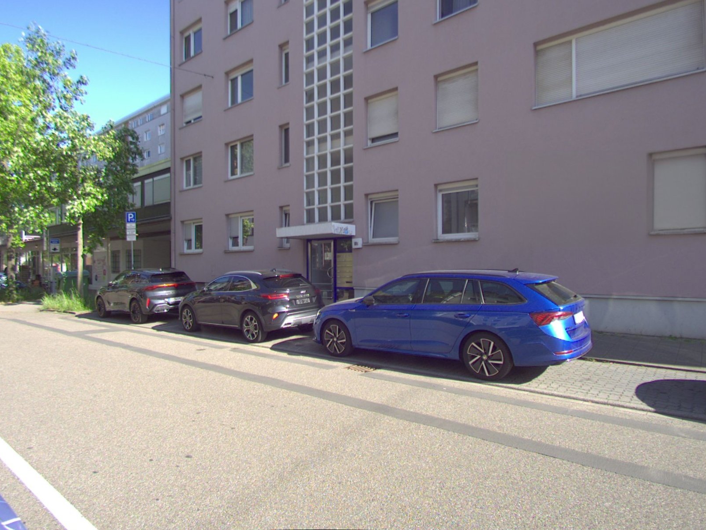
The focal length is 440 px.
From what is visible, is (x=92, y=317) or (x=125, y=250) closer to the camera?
(x=92, y=317)

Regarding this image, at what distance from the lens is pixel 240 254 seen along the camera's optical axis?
53.9 feet

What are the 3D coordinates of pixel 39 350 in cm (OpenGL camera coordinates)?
(-621, -164, -834)

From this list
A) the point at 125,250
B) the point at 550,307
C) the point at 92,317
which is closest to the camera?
the point at 550,307

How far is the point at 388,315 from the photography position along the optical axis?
23.1 ft

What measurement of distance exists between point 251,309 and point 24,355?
13.9 ft

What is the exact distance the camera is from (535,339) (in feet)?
18.9

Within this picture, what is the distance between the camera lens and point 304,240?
14.4 m

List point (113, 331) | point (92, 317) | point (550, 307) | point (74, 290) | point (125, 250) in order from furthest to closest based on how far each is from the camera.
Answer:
point (125, 250), point (74, 290), point (92, 317), point (113, 331), point (550, 307)

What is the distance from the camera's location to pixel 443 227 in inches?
459

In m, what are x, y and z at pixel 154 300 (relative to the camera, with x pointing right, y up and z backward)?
(-5.73, -0.99, -12.37)

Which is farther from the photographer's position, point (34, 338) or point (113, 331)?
point (113, 331)

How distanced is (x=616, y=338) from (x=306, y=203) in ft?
31.0

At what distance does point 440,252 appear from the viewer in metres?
11.4

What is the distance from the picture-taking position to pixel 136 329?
39.1 ft

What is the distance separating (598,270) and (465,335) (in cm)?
458

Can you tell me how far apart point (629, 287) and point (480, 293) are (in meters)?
4.44

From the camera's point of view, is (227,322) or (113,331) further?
(113,331)

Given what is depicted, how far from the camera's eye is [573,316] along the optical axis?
587 centimetres

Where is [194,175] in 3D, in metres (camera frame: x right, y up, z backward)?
(-6.89, 3.79, -18.74)

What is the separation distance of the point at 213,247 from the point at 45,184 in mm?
6926

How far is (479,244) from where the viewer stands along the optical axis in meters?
10.7

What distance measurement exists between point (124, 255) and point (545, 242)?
25.7m
